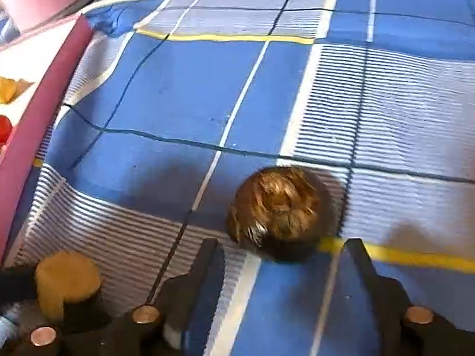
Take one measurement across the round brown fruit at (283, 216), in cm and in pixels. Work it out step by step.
Actual size ≈ 4.5 cm
Endpoints: (269, 257), (301, 167)
Apparent size = √((301 − 269)² + (257 − 167)²) = 96 px
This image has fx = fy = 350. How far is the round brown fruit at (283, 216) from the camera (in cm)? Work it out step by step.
Distance = focal length × actual size ÷ apparent size = 350 × 4.5 ÷ 96 = 16.4 cm
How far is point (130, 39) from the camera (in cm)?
28.8
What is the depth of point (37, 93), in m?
0.223
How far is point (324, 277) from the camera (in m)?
0.152
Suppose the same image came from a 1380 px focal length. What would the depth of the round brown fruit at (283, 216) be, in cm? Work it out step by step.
Distance = focal length × actual size ÷ apparent size = 1380 × 4.5 ÷ 96 = 64.7 cm
